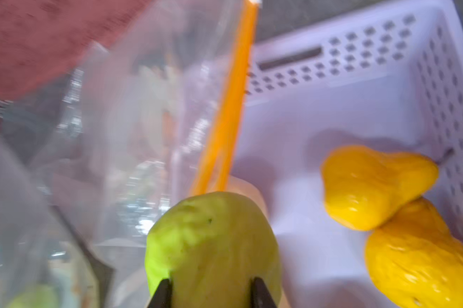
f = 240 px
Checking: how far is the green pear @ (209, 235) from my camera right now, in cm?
About 9.4 centimetres.

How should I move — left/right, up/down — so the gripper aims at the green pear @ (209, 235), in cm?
Left by 0.2 centimetres and up by 2.1 centimetres.

